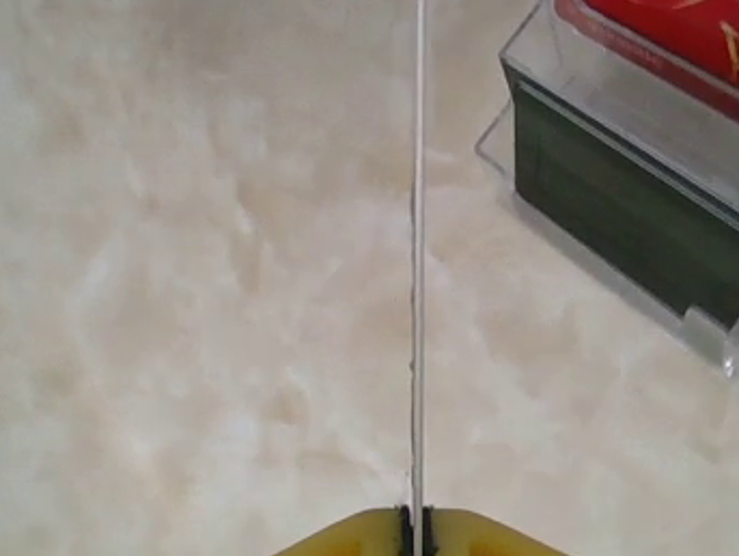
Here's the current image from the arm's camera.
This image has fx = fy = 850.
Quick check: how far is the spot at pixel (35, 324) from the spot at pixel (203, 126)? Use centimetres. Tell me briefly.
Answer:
Around 11.6 centimeters, point to point.
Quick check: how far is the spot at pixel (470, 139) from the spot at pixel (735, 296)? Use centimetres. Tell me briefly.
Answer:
Around 12.4 centimeters, point to point.
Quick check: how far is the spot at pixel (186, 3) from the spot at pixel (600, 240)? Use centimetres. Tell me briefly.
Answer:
Around 25.6 centimeters, point to point.
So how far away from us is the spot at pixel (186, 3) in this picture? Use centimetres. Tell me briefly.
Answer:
Around 41.1 centimeters.
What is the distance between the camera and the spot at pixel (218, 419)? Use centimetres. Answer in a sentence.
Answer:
I'd say 32.1 centimeters.
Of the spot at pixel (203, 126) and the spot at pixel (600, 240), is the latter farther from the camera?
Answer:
no
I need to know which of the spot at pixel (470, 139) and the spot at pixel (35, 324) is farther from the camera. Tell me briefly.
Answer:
The spot at pixel (35, 324), by depth.
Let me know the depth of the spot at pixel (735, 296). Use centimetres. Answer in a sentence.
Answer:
It's about 21.2 centimeters away.
